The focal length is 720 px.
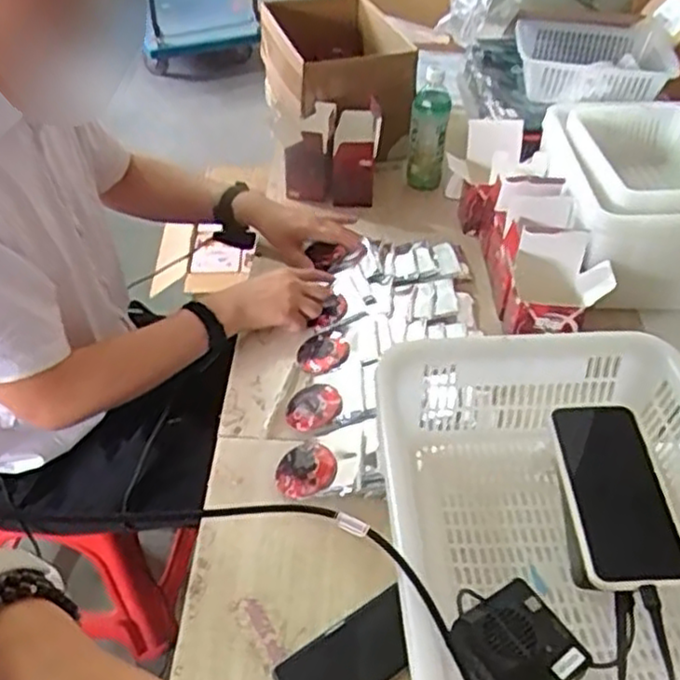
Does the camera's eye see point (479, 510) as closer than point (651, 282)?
Yes

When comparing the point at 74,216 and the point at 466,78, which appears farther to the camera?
the point at 466,78

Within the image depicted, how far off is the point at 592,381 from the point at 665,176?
650mm

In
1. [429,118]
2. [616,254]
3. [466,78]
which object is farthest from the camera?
[466,78]

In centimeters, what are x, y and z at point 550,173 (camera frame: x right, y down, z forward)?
(32.9, -26.1, 113.2)

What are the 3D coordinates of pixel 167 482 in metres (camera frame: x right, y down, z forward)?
(-0.250, 0.207, 1.046)

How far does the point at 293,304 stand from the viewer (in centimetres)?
103.4

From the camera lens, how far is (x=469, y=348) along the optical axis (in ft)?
2.120

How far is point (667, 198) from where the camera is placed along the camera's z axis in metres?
1.000

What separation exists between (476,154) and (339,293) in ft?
1.232

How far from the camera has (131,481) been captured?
103.2 centimetres

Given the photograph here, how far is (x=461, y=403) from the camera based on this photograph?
2.206 ft

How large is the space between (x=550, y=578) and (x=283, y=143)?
36.34 inches

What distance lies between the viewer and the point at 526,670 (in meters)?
0.493

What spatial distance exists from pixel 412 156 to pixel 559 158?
303 millimetres

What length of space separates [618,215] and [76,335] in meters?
0.733

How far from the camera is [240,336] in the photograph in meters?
1.064

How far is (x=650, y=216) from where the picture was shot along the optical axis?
993 millimetres

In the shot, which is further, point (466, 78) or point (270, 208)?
point (466, 78)

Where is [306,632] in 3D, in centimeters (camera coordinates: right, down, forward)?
(-3.4, 29.6, 73.3)

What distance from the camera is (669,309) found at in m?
1.113

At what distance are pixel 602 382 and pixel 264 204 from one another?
2.244 feet

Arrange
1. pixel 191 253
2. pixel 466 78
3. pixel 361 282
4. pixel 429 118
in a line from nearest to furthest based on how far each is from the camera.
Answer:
pixel 361 282 < pixel 429 118 < pixel 466 78 < pixel 191 253
